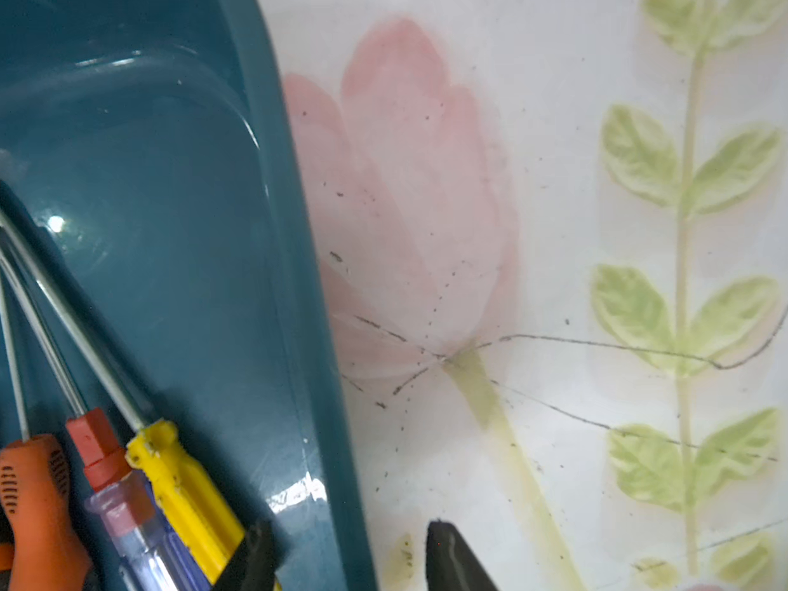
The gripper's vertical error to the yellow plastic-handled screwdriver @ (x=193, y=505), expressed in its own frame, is 3.0 centimetres down.
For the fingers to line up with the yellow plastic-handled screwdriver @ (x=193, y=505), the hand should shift 5.1 centimetres left.
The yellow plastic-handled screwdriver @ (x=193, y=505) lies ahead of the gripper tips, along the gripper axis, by 3.6 centimetres.
